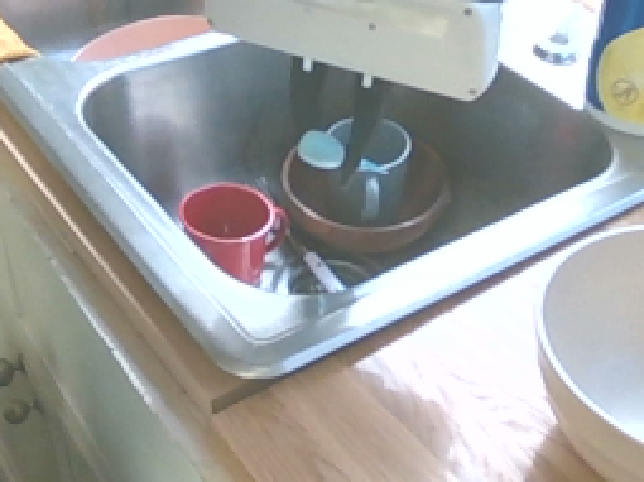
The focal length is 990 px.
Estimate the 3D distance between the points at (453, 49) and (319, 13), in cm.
9.0
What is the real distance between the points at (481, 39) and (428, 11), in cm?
3.8
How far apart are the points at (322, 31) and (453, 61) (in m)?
0.088
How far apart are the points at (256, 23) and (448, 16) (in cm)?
13.3
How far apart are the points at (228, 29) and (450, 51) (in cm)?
15.6
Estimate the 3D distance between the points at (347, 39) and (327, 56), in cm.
2.1
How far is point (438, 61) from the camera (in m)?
0.613
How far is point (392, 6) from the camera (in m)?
0.611
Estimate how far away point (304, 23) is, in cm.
64.2
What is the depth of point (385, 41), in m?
0.623
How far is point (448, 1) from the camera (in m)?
0.580
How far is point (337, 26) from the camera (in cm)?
63.3
